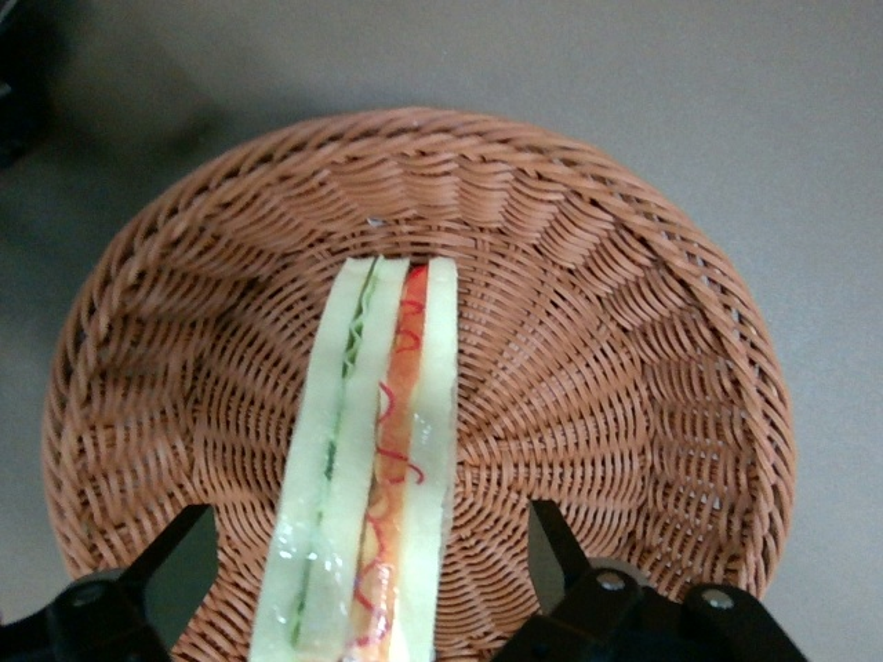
| lateral correction for the sandwich seen at [373, 455] | Left. |
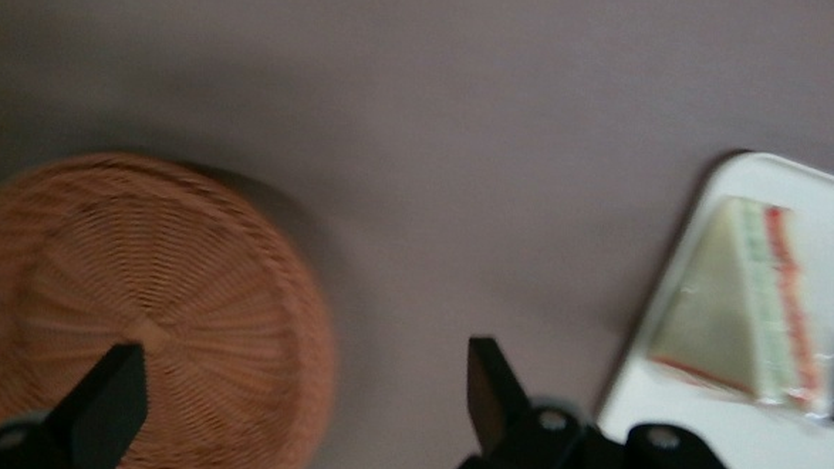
| lateral correction for the tray seen at [777, 434] | Right. |
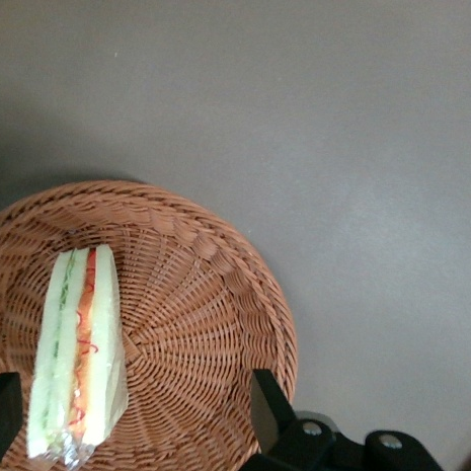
| lateral correction for the basket seen at [198, 294] | Right. |
